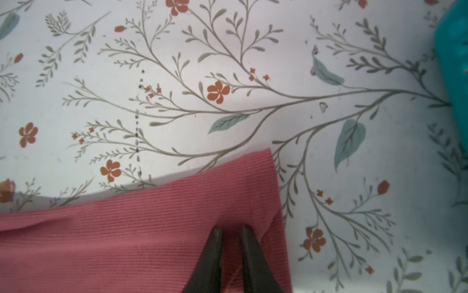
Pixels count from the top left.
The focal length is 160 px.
| left or right from the fingertips to the ribbed pink cloth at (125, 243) | left |
| depth to the ribbed pink cloth | 10.5 cm |
| Wrist image vertical direction from the tool axis for the ribbed pink cloth | down |
